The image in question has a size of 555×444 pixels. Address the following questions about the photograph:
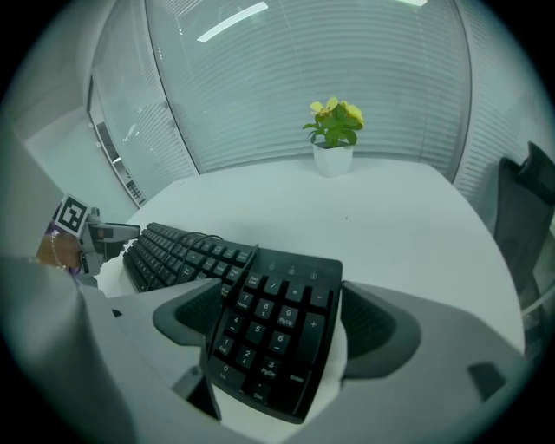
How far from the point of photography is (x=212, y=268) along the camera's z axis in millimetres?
113

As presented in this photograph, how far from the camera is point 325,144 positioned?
0.23 m

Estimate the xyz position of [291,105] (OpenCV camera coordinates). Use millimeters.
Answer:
(40, -332, 307)

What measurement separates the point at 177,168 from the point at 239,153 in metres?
0.42

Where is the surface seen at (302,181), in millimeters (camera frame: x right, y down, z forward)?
(52, -82, 271)

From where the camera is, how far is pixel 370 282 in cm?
10.6

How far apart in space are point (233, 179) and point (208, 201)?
111 millimetres

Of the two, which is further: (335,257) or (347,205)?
(347,205)

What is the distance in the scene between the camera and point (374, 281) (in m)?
0.10

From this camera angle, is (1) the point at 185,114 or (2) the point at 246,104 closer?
(2) the point at 246,104

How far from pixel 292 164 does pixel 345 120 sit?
19.5 cm

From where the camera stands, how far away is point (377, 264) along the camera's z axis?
0.12 m

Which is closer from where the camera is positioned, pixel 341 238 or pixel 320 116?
pixel 341 238

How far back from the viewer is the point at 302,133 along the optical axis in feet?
1.18

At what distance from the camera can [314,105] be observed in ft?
0.61

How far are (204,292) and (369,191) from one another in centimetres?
26.8

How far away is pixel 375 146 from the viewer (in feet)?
1.01

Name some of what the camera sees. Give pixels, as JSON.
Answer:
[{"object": "keyboard", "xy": [269, 329]}]
